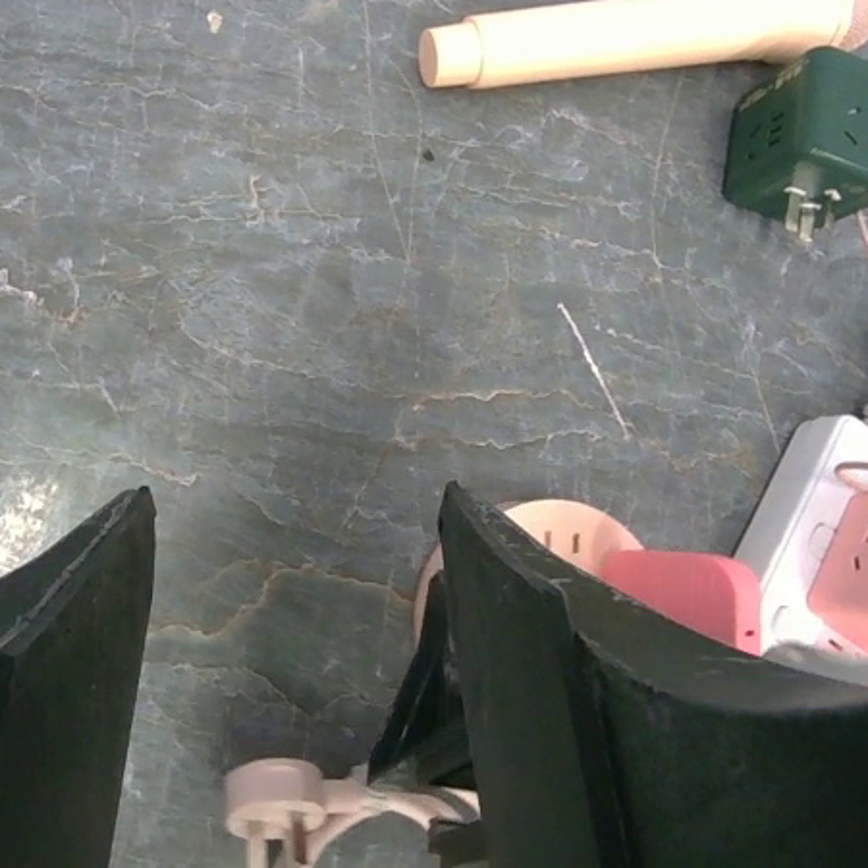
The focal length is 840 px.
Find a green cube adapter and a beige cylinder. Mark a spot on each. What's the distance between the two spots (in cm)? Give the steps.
Green cube adapter: pixel (816, 164), depth ≈ 36.5 cm
Beige cylinder: pixel (759, 20), depth ≈ 39.0 cm
Difference across the image ≈ 7.6 cm
Depth difference = 39.0 - 36.5 = 2.5 cm
Total distance = sqrt(difference across the image^2 + depth difference^2) = sqrt(7.6^2 + 2.5^2) = 8.0 cm
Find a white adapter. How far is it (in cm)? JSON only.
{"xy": [782, 544], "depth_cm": 35.8}
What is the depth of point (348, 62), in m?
0.38
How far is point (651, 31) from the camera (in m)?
0.38
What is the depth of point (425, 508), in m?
0.36
